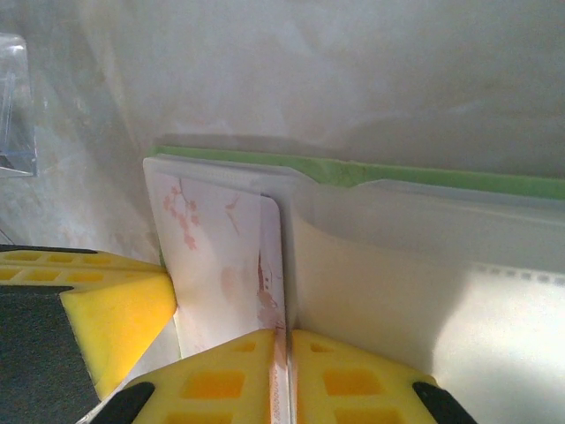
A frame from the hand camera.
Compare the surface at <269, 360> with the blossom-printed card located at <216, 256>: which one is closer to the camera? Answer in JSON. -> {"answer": "surface at <269, 360>"}
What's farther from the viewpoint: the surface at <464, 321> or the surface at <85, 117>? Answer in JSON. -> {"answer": "surface at <85, 117>"}
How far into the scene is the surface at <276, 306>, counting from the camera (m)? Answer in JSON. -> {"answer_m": 0.089}
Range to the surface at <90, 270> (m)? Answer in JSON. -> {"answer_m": 0.117}
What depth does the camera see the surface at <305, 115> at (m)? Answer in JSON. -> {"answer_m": 0.077}
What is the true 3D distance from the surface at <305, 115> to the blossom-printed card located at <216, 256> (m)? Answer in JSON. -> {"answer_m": 0.049}
